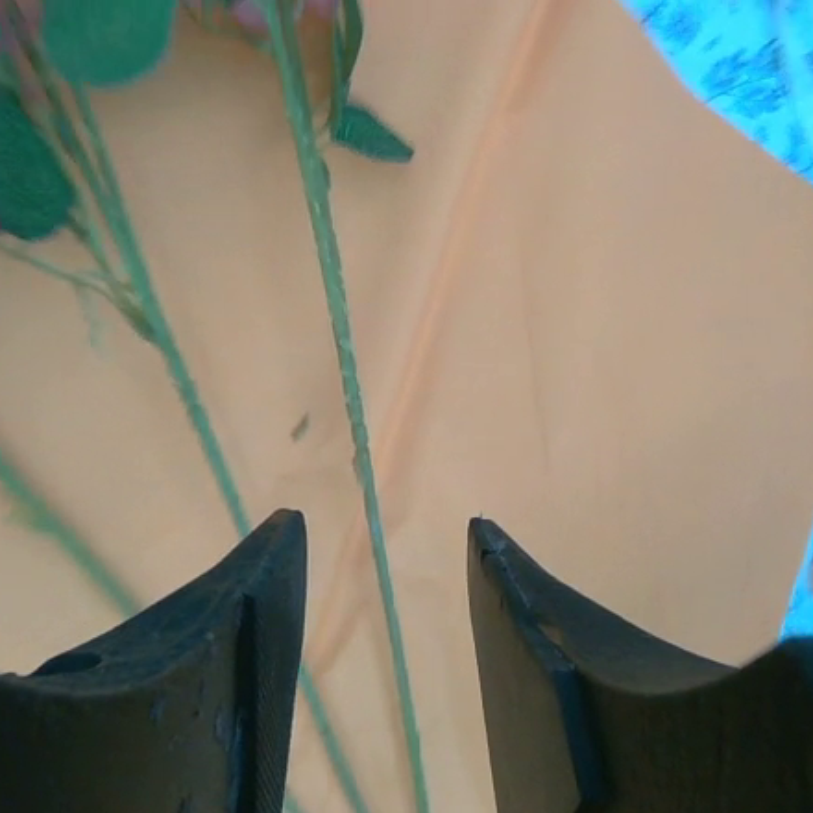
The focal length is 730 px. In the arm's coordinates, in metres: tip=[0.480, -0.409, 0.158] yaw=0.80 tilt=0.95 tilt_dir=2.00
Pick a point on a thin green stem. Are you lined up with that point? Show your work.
Thin green stem: pixel (285, 47)
Going straight down, the gripper lands at: (220, 484)
Error right in the image: about 0.022 m
Error up in the image: about 0.167 m
Image right, in the arm's axes = (cos(yaw), sin(yaw)) = (cos(0.80), sin(0.80)) = (0.697, 0.717)
Image up, in the arm's axes = (-sin(yaw), cos(yaw)) = (-0.717, 0.697)
Move = error right * image right + error up * image up = 0.022 * (0.697, 0.717) + 0.167 * (-0.717, 0.697) = (-0.104, 0.132) m
Target = tip + move = (0.480, -0.409) + (-0.104, 0.132) = (0.376, -0.277) m
Length of the move = sqrt((-0.104)^2 + 0.132^2) = 0.168 m
Lined up (within 0.02 m)? 0.168 >= 0.02, so no
